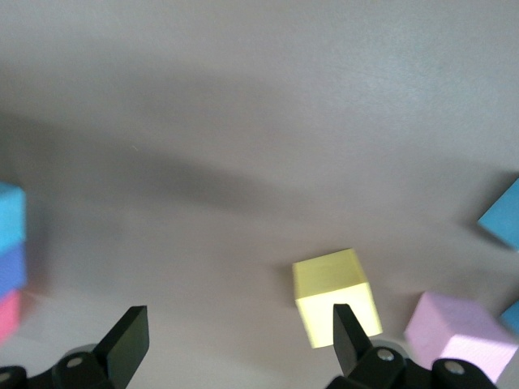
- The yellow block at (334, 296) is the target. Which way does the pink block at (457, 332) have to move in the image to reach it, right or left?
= left
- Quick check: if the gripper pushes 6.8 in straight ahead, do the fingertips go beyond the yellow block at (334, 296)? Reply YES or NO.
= YES
